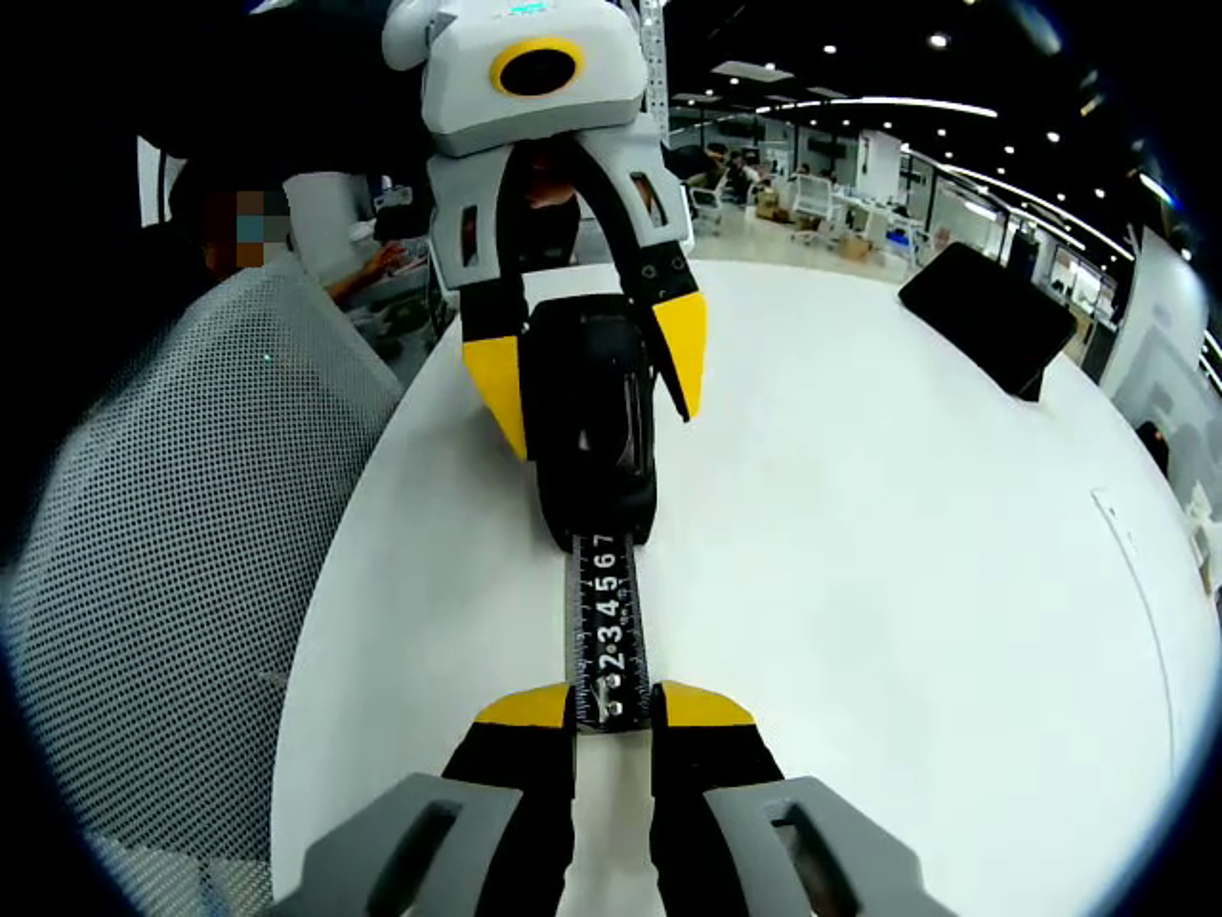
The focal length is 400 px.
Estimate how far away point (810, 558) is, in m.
0.16
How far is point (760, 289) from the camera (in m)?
0.38
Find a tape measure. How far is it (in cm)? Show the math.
Location: (604, 612)
Opposite edges: (572, 636), (642, 629)
Size in pixels = √((642 − 572)² + (636 − 629)²) = 70 px
Actual size ≈ 2.4 cm
Distance = focal length × actual size ÷ size in pixels = 400 × 2.4 ÷ 70 = 13.7 cm
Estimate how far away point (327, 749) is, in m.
0.11
